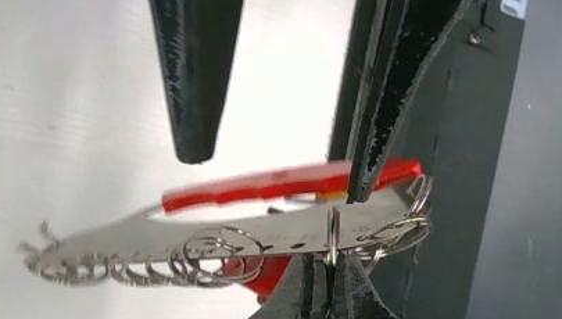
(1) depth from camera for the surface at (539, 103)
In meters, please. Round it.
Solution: 0.50 meters
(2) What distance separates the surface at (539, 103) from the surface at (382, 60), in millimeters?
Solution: 436 millimeters
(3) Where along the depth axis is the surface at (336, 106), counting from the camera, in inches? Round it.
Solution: 16 inches
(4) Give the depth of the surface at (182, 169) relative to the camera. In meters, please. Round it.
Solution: 0.37 meters
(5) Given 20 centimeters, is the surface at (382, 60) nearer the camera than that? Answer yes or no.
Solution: Yes
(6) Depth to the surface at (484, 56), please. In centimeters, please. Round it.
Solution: 47 centimeters
